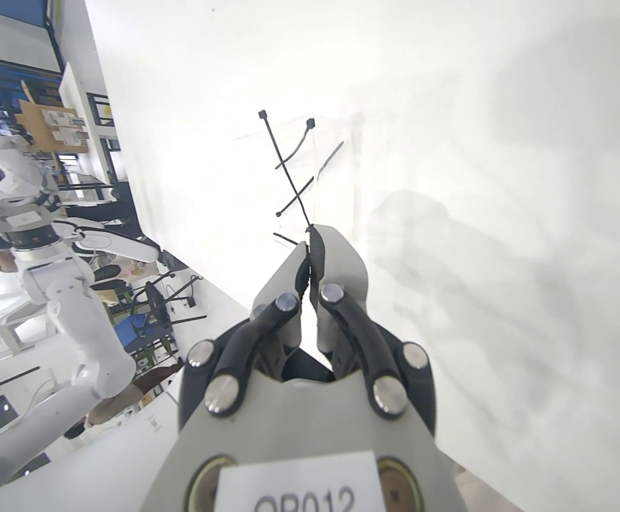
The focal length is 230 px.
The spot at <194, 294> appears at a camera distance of 277.5 cm.
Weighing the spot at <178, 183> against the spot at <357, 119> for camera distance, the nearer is the spot at <357, 119>.
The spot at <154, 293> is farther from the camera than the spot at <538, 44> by 234.1 cm.
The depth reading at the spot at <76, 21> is 251.4 cm.
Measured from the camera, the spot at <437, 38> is 11.0 cm away.
